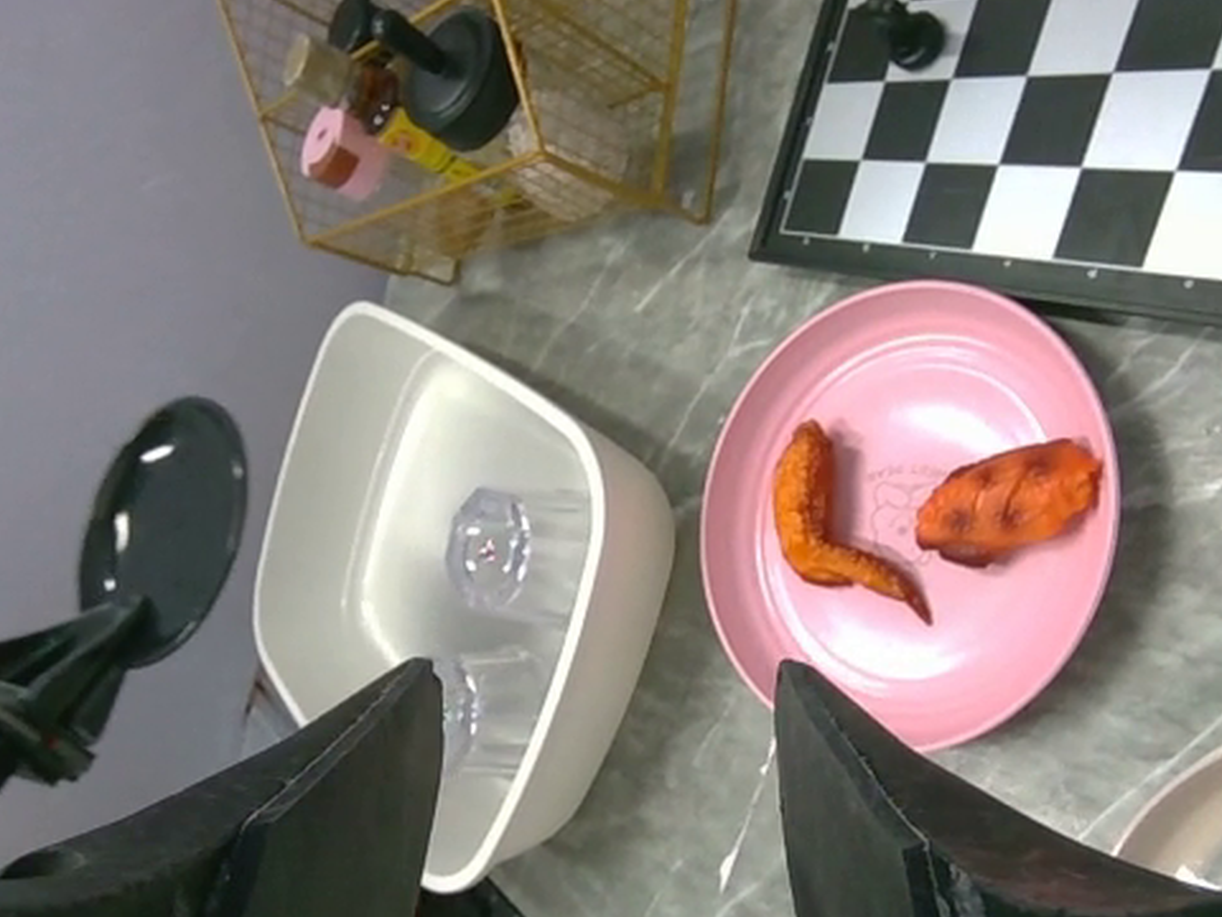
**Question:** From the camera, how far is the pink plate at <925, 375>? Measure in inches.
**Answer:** Depth: 17.4 in.

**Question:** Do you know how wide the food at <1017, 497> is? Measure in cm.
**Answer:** Best guess: 3.6 cm.

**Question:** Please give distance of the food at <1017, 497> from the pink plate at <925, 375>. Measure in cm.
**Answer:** About 8.5 cm.

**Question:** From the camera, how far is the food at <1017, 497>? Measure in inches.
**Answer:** Estimated at 15.0 in.

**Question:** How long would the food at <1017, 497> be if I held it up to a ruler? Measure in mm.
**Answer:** close to 76 mm

